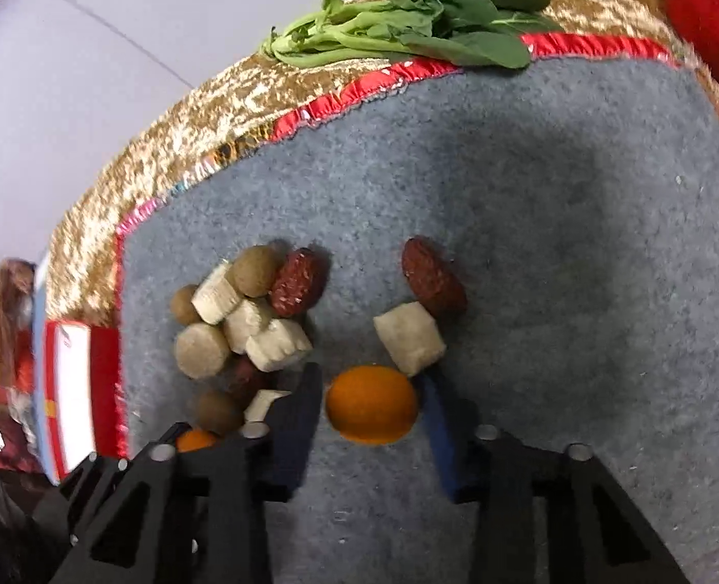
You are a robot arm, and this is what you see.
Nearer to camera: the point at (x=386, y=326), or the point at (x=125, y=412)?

point at (x=386, y=326)

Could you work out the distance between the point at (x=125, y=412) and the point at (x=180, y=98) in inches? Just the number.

11.3

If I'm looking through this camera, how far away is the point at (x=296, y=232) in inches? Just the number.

5.5

